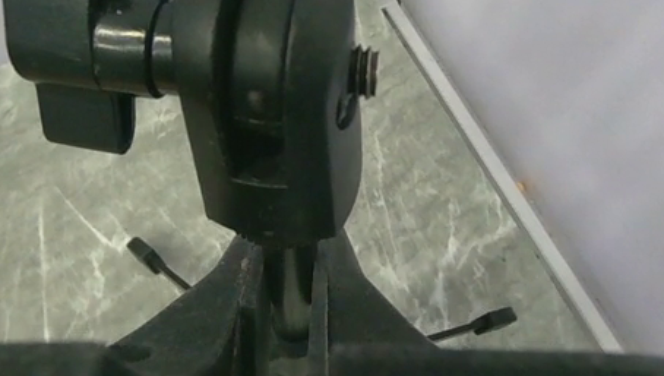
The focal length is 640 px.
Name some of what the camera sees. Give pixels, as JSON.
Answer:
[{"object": "stand", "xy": [268, 100]}]

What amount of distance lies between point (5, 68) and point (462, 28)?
29.0cm

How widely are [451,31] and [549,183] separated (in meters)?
0.122

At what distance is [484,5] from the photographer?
376mm

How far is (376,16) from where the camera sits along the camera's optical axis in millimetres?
421

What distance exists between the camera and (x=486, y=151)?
0.382 m

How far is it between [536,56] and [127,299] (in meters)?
0.255

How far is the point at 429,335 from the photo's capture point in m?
0.331

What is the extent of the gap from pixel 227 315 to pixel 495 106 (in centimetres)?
34.7

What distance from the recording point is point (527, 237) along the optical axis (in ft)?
1.183

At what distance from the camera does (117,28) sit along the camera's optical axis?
9.7 cm

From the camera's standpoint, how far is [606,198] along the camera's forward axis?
0.340 m

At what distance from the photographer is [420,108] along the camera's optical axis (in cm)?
39.1

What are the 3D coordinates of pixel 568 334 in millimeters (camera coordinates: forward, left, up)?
(338, -124, -76)

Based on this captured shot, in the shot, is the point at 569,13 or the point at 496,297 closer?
the point at 569,13

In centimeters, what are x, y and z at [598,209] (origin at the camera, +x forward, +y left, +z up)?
(34.9, -14.6, -1.2)

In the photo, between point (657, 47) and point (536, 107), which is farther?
point (536, 107)
